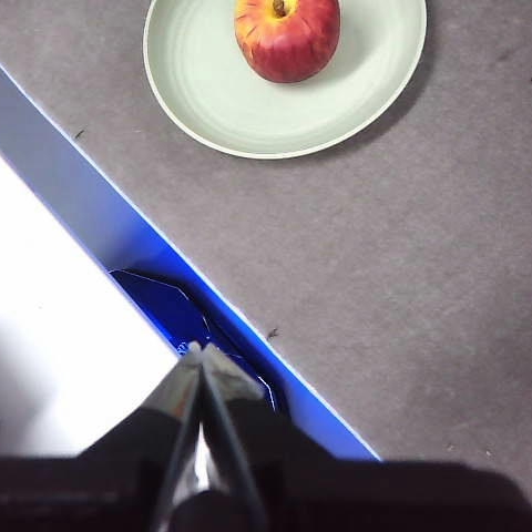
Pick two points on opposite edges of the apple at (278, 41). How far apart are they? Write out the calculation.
Actual size ≈ 6.5 cm
Edges: (237, 41), (337, 41)
Apparent size = 337 - 237 = 100 px
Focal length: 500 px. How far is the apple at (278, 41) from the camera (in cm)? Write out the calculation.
Depth = focal length × actual size / apparent size = 500 × 6.5 / 100 = 32.5 cm
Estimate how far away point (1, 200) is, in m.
0.402
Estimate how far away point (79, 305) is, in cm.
37.3
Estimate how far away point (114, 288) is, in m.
0.370
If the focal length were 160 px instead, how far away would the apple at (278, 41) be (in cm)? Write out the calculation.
Depth = focal length × actual size / apparent size = 160 × 6.5 / 100 = 10.4 cm
